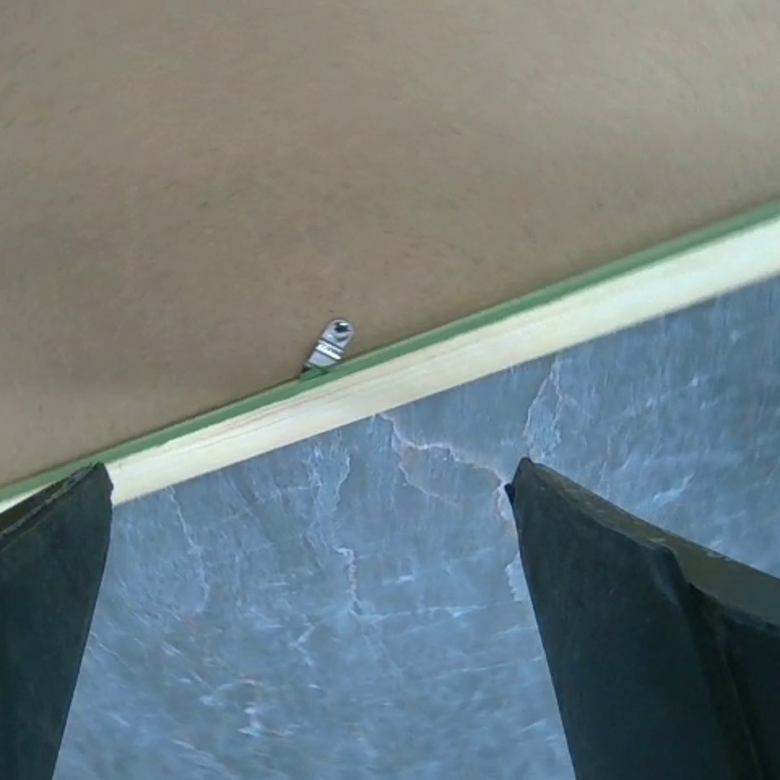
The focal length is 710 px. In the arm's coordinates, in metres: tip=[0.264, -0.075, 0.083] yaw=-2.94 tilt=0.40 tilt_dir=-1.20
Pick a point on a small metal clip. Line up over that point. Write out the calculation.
Small metal clip: at (333, 342)
Spot straight below the gripper: (331, 349)
Error right in the picture ≈ 0.000 m
Error up in the picture ≈ 0.002 m
Picture right, in the arm's axes = (cos(yaw), sin(yaw)) = (cos(-2.94), sin(-2.94)) = (-0.980, -0.200)
Picture up, in the arm's axes = (-sin(yaw), cos(yaw)) = (0.200, -0.980)
Move = error right · picture right + error up · picture up = 0.000 · (-0.980, -0.200) + 0.002 · (0.200, -0.980) = (0.000, -0.002) m
New position = tip + move = (0.264, -0.075) + (0.000, -0.002) = (0.264, -0.077) m
Distance to move = √(0.000² + (-0.002)²) = 0.002 m
Lined up already (within 0.02 m)? 0.002 < 0.02, so yes
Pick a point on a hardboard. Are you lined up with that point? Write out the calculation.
Hardboard: at (85, 195)
Spot straight below the gripper: (331, 349)
Error right in the picture ≈ -0.068 m
Error up in the picture ≈ 0.043 m
Picture right, in the arm's axes = (cos(yaw), sin(yaw)) = (cos(-2.94), sin(-2.94)) = (-0.980, -0.200)
Picture up, in the arm's axes = (-sin(yaw), cos(yaw)) = (0.200, -0.980)
Move = error right · picture right + error up · picture up = -0.068 · (-0.980, -0.200) + 0.043 · (0.200, -0.980) = (0.075, -0.029) m
New position = tip + move = (0.264, -0.075) + (0.075, -0.029) = (0.339, -0.104) m
Distance to move = √(0.075² + (-0.029)²) = 0.080 m
Lined up (within 0.02 m)? 0.080 ≥ 0.02, so no
